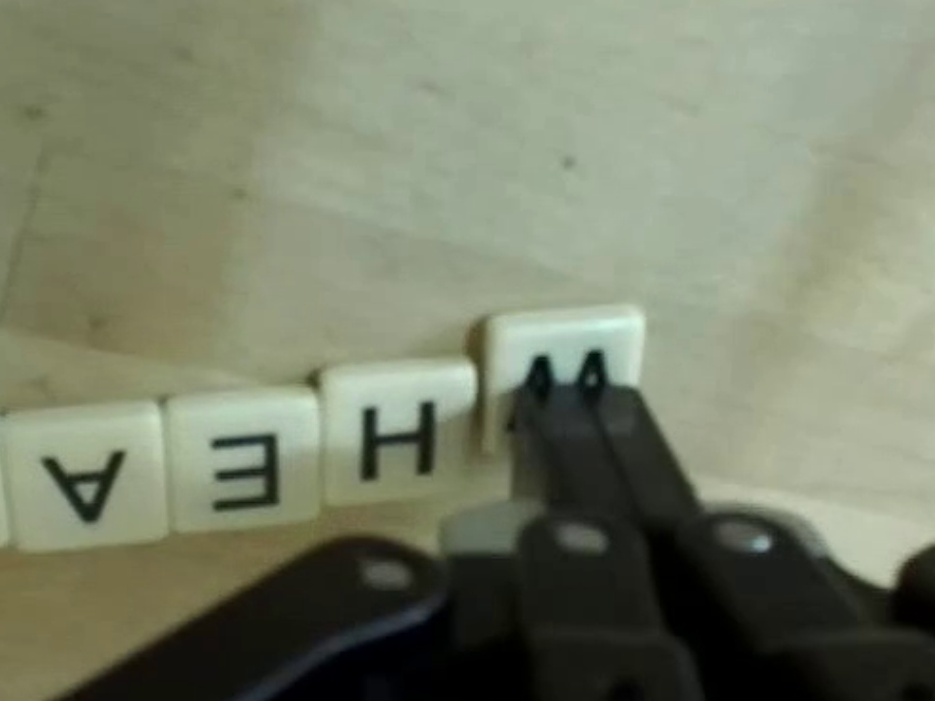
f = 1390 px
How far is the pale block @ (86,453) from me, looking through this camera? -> About 16.3 cm.
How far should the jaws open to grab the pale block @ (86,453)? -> Close to 1.8 cm.
